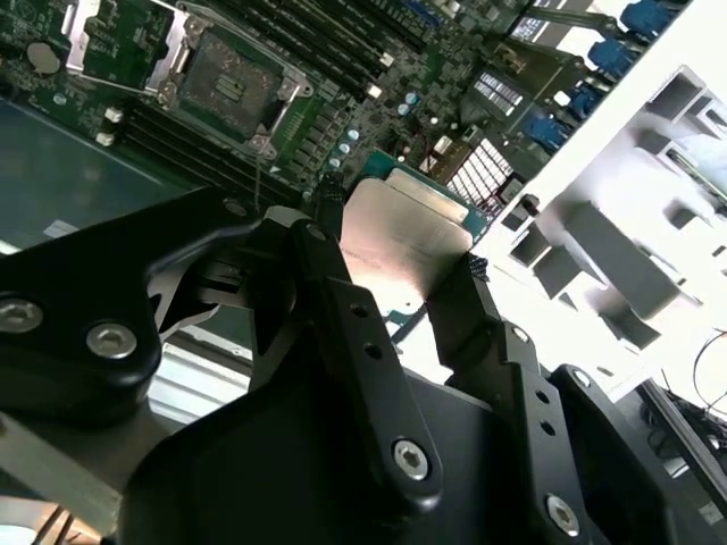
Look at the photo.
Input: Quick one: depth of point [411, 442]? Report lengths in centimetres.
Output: 6.5 cm.
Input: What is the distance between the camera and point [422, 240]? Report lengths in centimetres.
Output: 14.4 cm.
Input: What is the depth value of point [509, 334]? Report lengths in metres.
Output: 0.115 m.
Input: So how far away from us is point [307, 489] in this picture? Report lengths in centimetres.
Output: 6.0 cm.
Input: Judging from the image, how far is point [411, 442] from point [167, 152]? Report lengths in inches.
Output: 13.3 in.
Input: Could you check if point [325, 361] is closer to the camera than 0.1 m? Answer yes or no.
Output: Yes.
